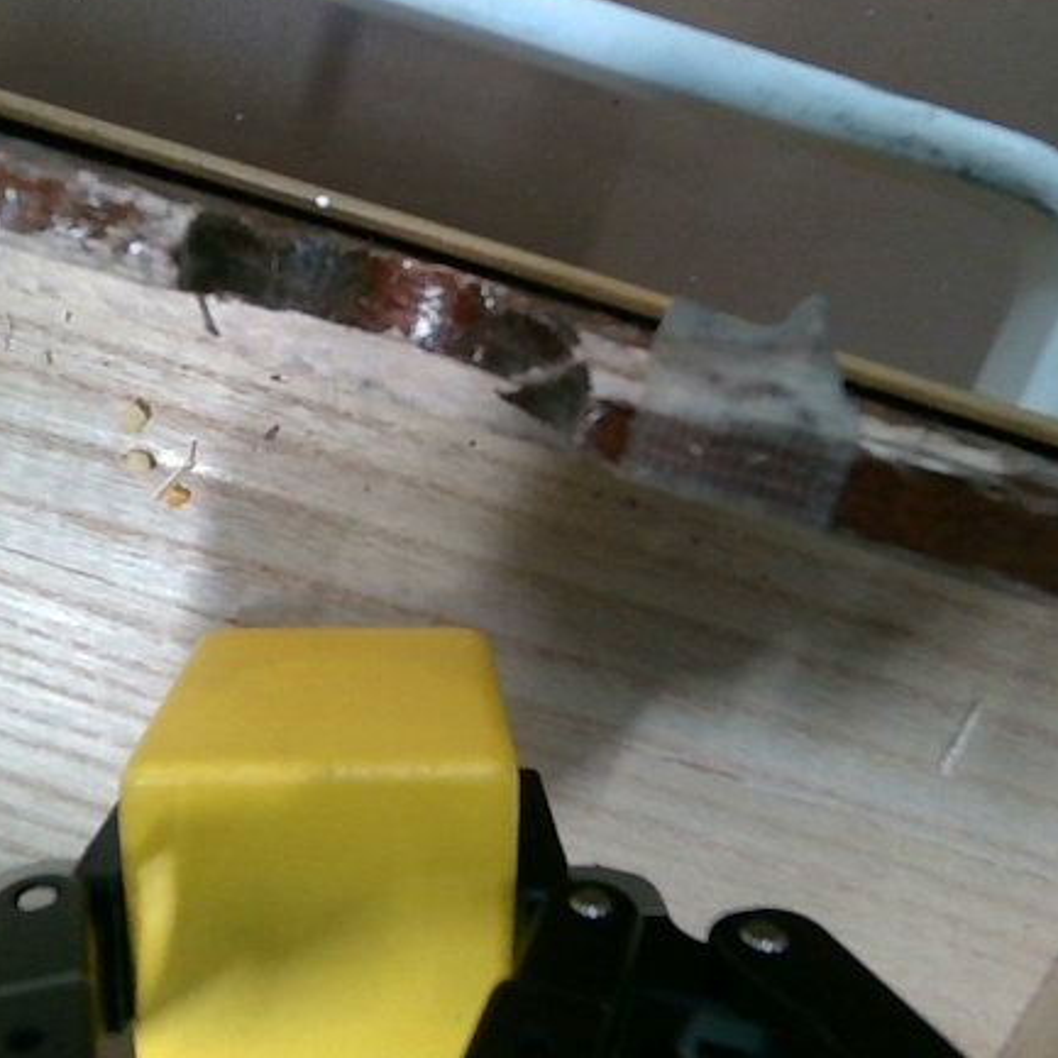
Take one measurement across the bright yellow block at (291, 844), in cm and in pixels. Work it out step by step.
Real size ≈ 4.9 cm
Endpoints: (123, 844), (514, 844)
Size in pixels = 514 - 123 = 391 px
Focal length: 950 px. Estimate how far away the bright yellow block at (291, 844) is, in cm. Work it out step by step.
Distance = focal length × real size / size in pixels = 950 × 4.9 / 391 = 11.9 cm
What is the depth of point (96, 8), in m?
0.253
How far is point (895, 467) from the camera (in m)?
0.087
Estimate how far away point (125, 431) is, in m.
0.164
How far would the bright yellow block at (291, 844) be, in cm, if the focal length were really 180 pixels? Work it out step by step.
Distance = focal length × real size / size in pixels = 180 × 4.9 / 391 = 2.3 cm
